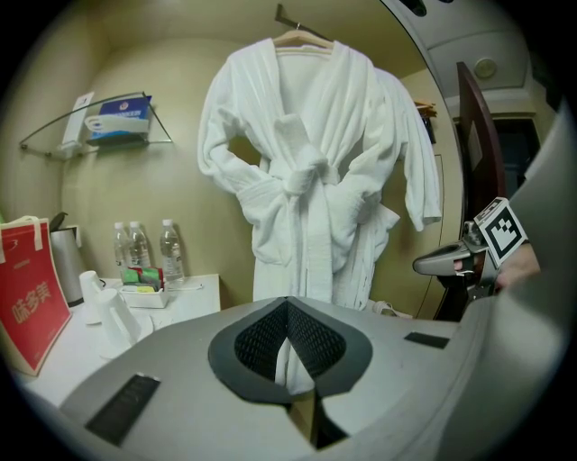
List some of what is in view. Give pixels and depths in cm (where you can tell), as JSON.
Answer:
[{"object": "glass shelf", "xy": [91, 137]}, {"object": "tissue box", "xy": [120, 118]}, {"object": "red paper bag", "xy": [32, 293]}, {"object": "white table", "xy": [195, 293], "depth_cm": 32.8}, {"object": "rail", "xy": [286, 20]}, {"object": "belt knot", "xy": [302, 176], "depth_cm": 22.4}]

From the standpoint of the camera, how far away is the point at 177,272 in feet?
1.187

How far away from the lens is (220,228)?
458mm

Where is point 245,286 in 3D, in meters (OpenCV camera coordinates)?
(-0.168, 0.237, 0.518)

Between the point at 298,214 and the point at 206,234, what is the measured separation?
363 mm

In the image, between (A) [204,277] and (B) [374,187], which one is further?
(A) [204,277]

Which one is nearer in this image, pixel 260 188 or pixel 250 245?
pixel 260 188

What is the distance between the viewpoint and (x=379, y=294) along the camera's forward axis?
2.609 ft

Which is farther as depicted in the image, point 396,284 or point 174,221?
point 396,284

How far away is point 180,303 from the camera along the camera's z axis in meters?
0.271

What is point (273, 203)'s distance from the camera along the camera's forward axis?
0.804ft

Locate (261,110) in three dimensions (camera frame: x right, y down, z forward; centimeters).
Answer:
(-5.9, -27.0, 24.8)

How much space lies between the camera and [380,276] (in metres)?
0.795

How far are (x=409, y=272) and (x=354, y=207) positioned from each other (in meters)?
0.776

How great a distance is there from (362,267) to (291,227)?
0.251 metres

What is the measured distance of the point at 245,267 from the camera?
0.513 meters

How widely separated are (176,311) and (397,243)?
1.041 m

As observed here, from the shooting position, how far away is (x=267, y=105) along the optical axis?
0.244 meters
